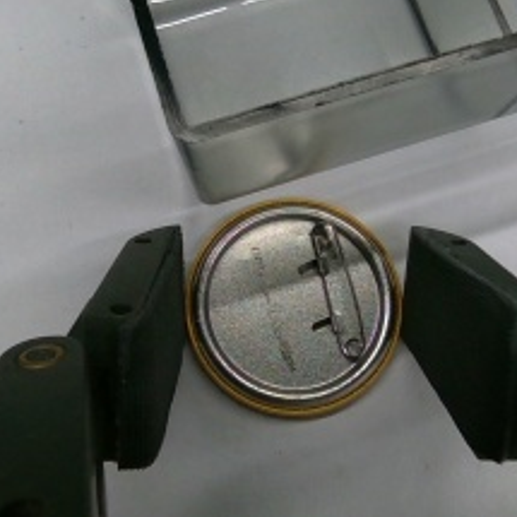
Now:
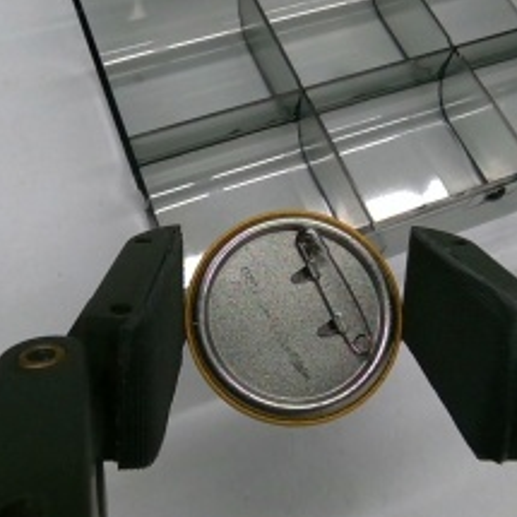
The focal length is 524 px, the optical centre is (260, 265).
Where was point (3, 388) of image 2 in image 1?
on the gripper
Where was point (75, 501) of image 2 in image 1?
on the gripper
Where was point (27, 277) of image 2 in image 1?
out of view
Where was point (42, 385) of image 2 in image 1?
on the gripper
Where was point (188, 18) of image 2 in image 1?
out of view
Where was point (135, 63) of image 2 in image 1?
out of view
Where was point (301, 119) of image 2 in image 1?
out of view
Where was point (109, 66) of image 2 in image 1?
out of view
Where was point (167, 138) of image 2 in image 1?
out of view
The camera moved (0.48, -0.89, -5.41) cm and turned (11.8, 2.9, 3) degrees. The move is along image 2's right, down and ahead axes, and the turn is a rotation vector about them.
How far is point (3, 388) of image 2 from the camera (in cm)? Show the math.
Same point in image 1: it moves with the camera, so can't triangulate
Depth by eye ≈ 6.3 cm
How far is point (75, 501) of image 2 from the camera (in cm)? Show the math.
Same point in image 1: it moves with the camera, so can't triangulate
Depth by eye ≈ 4.9 cm
